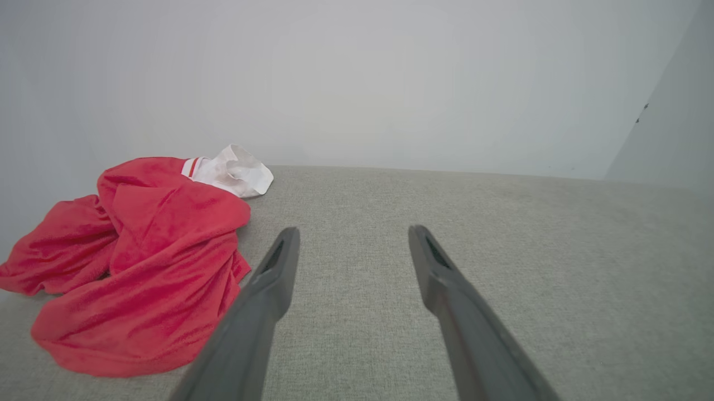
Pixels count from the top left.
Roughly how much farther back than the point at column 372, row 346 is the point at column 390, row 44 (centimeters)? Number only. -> 33.6
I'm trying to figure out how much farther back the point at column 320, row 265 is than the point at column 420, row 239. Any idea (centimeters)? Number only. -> 17.4
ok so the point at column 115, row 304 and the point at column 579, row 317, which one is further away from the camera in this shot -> point at column 579, row 317
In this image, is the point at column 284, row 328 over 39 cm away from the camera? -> No.
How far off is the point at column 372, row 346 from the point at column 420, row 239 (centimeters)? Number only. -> 14.9
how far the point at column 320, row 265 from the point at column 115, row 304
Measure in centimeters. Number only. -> 15.6
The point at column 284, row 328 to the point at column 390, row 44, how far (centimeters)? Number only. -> 52.7
